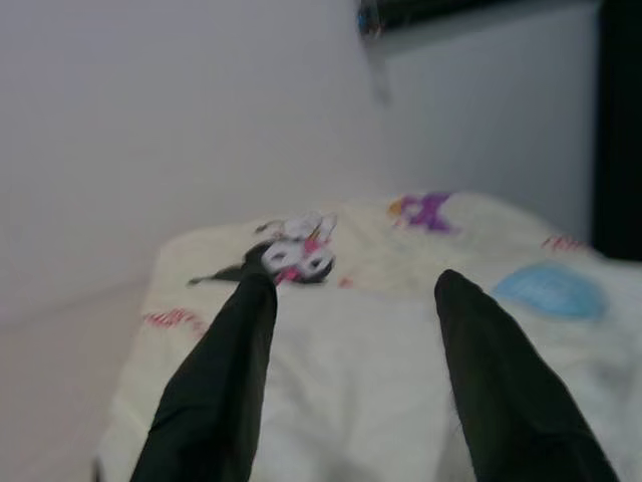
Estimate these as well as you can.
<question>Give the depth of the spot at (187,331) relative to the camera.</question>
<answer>48.5 centimetres</answer>
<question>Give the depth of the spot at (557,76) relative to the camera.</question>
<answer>83.9 centimetres</answer>
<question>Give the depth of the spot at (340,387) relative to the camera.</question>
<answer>30.7 centimetres</answer>
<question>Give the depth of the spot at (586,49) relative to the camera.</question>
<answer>83.8 centimetres</answer>
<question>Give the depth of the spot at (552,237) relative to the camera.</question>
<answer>56.1 centimetres</answer>
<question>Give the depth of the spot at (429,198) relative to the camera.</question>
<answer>68.3 centimetres</answer>
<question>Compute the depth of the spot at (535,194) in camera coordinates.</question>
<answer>90.4 centimetres</answer>
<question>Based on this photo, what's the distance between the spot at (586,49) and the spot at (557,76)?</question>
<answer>8.1 centimetres</answer>
